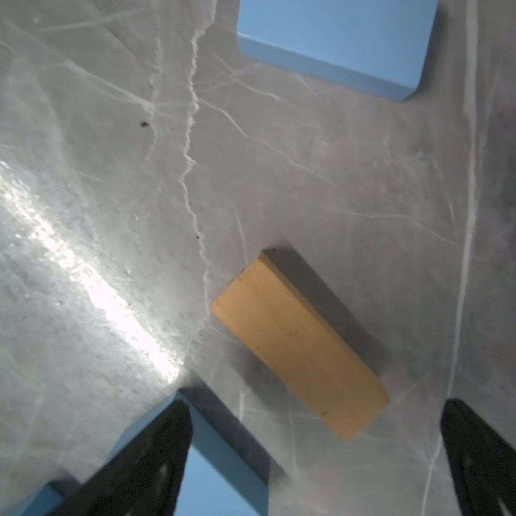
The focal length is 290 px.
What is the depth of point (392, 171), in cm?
11.6
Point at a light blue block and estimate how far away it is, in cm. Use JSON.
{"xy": [357, 44], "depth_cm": 9.2}
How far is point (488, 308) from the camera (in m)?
0.132
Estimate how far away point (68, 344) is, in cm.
11.2
